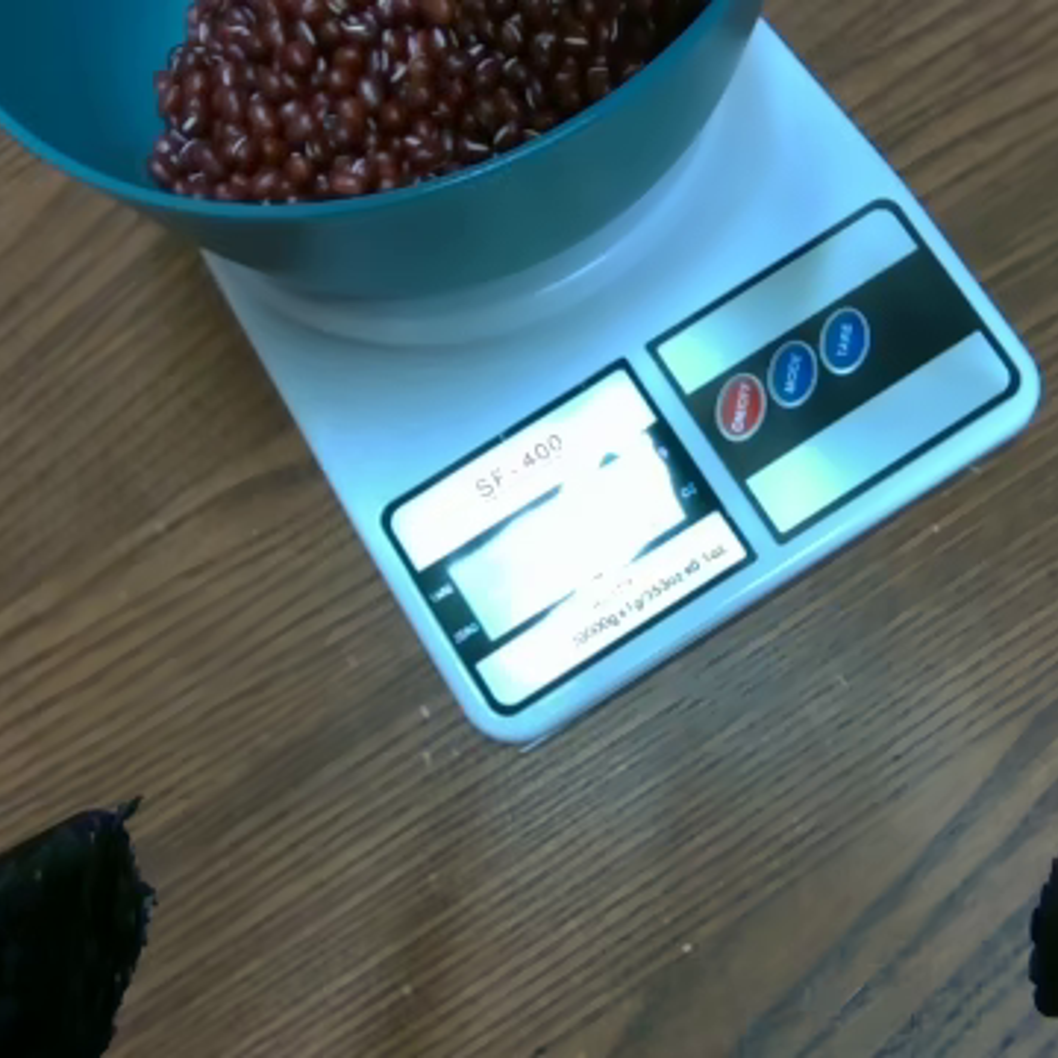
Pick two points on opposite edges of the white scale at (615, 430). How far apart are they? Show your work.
True span ≈ 15.2 cm
Opposite edges: (346, 516), (903, 182)
Apparent span = √((903 - 346)² + (516 - 182)²) = 649 px
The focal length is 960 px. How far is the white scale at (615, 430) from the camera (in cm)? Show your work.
Distance = focal length × true span / apparent span = 960 × 15.2 / 649 = 22.5 cm
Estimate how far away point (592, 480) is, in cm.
21.7
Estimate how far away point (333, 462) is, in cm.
22.4
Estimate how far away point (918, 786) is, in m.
0.21
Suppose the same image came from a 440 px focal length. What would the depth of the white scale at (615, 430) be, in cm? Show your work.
Distance = focal length × true span / apparent span = 440 × 15.2 / 649 = 10.3 cm
